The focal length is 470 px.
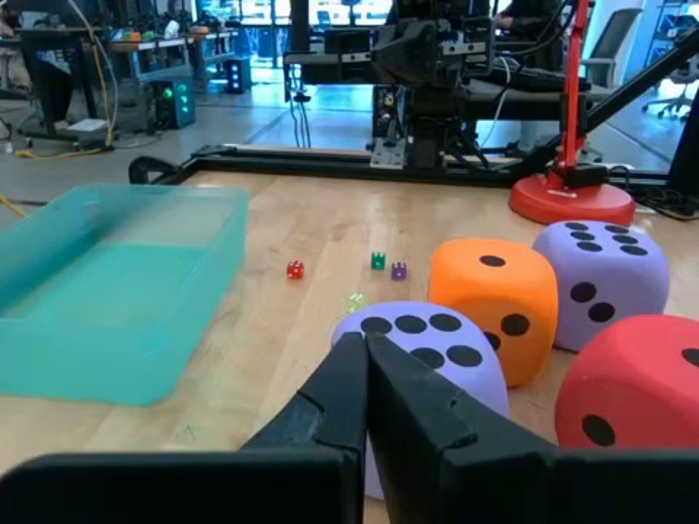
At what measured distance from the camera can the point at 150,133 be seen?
4252 millimetres

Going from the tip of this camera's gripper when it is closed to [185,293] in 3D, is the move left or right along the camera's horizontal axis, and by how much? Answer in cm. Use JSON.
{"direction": "left", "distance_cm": 11.3}

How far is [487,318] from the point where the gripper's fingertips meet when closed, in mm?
214

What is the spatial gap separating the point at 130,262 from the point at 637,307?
0.442 metres

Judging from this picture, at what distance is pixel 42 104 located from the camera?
3.780m

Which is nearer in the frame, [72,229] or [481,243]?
[481,243]

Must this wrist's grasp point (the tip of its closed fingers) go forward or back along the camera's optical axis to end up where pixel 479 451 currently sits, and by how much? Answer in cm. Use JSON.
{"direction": "back", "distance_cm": 5.3}

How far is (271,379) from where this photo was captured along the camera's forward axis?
32.6 cm

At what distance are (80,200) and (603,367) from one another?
18.72 inches

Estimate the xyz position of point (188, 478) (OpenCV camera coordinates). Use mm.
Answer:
(-12, 16, 34)

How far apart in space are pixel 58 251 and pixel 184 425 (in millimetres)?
261

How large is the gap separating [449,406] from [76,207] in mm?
495

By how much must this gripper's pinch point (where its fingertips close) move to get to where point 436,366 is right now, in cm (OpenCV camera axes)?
(3.7, 2.8, 11.3)

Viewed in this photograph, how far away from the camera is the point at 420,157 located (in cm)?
72.9

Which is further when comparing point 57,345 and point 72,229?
point 72,229

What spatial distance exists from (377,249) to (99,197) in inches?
11.86

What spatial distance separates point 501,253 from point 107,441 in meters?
0.283

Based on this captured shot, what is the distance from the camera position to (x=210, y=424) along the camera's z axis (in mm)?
287

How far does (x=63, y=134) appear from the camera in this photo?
3.858 metres

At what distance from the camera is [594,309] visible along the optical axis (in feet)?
1.154

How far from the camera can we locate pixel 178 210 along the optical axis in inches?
19.10

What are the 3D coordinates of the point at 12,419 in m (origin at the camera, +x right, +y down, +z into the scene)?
(-0.212, 0.099, 0.279)

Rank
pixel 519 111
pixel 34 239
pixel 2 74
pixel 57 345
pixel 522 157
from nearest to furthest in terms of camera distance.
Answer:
pixel 57 345 → pixel 34 239 → pixel 522 157 → pixel 519 111 → pixel 2 74

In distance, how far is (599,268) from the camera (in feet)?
1.111

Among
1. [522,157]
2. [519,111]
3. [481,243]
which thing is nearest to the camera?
[481,243]

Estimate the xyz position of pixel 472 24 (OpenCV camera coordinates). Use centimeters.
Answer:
(12.8, -25.0, 50.2)

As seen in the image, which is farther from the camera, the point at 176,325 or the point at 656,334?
the point at 176,325
